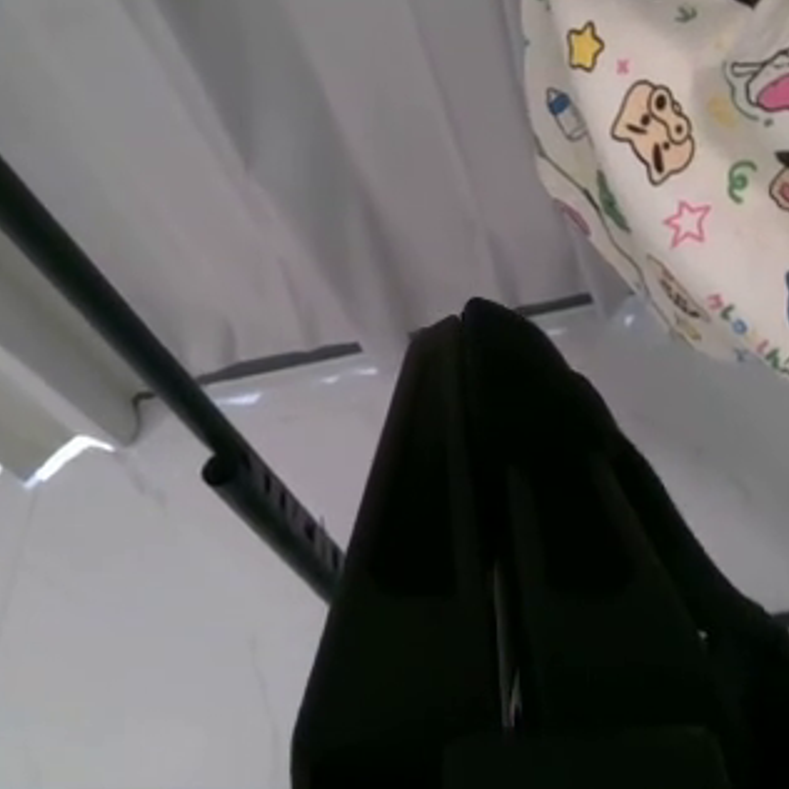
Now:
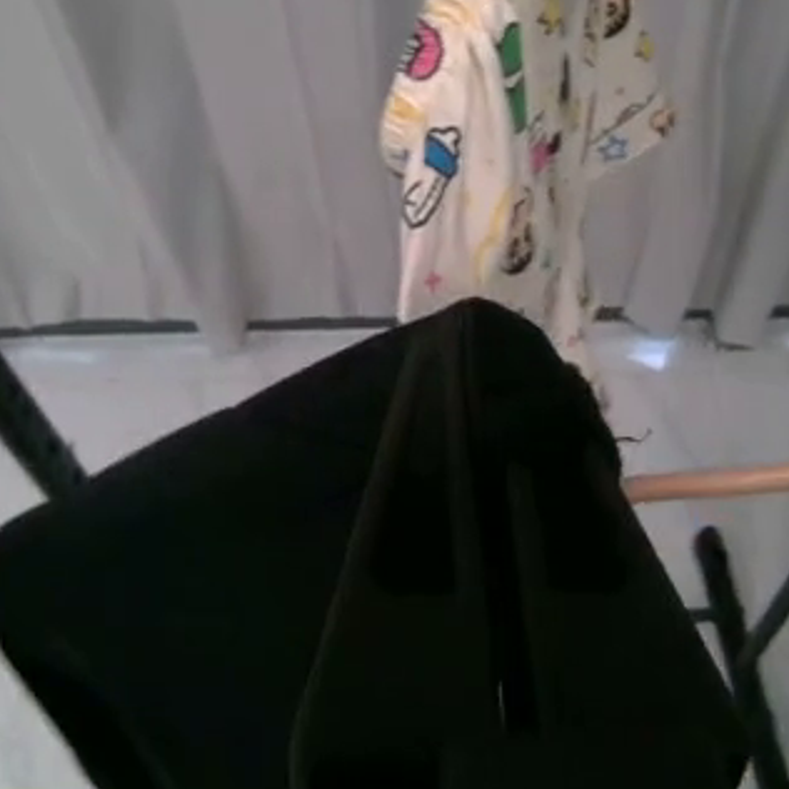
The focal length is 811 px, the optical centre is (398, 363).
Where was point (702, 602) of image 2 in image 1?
out of view
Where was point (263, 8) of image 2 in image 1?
[386, 0]
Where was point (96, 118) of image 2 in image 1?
[230, 156]
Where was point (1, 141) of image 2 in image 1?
[137, 199]
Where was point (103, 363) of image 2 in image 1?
[270, 402]
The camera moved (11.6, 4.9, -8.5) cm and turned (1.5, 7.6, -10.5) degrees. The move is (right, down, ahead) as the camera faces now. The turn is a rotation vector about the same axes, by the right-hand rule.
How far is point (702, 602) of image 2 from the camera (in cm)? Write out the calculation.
In image 1: out of view, so can't triangulate
Depth ≈ 114.8 cm
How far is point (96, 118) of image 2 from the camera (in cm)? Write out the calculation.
In image 1: (230, 156)
Lens distortion: small
With the camera's turn undone = (230, 156) rotated by (-1.5, -7.6, 10.5) degrees = (157, 134)
Shift in x = 157 - 96 = 61 px
Pixels from centre = 157 - 398 = -241 px
Depth = (focal length · move right - pixels from centre · move ahead) / shift = (811 · 11.6 - (-241) · (-8.5)) / 61 = (9407.6 - 2048.5) / 61 = 7359.1 / 61 = 120.6 cm
